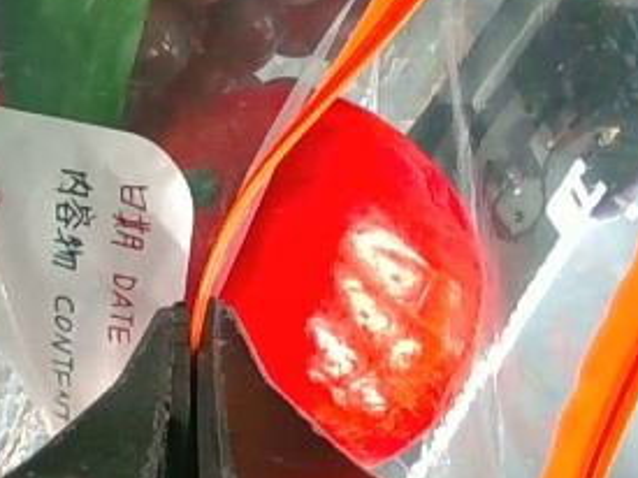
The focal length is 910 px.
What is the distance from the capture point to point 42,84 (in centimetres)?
15.8

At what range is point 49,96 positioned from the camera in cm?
15.8

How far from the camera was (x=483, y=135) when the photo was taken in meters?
0.47

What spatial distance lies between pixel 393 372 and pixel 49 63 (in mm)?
85

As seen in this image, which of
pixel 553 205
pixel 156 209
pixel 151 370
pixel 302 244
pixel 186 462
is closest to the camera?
pixel 186 462

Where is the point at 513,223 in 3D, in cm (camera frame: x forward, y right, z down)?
(50.2, 10.2, -0.8)

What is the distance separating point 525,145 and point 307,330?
1.163 feet

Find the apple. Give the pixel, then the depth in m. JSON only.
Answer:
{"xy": [349, 284], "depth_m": 0.168}

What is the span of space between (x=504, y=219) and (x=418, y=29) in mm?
122

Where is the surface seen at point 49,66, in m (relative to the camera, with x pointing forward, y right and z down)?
(0.158, -0.048, -0.031)

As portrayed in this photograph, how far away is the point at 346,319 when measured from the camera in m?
0.17

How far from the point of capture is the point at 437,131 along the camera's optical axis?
450 mm

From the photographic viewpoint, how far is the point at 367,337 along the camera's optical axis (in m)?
0.17

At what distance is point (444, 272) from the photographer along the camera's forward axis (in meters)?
0.18

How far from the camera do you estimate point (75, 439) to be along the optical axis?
0.09 metres

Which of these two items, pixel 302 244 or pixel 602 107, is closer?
pixel 302 244

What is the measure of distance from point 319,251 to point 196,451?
0.08 metres

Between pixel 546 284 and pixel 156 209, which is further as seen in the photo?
pixel 546 284
